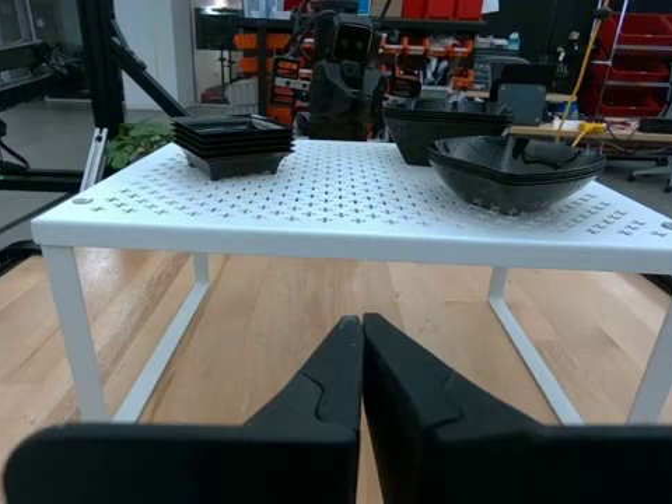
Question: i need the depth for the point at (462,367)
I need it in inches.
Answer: 14.9 inches.

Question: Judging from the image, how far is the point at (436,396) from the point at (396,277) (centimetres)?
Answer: 44.7 centimetres.

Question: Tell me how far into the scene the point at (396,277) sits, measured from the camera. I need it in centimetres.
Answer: 51.0 centimetres.

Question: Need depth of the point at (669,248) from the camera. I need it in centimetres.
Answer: 22.4 centimetres.

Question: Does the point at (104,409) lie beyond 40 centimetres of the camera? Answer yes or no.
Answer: No.

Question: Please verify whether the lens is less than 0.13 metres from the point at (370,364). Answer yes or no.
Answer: Yes.

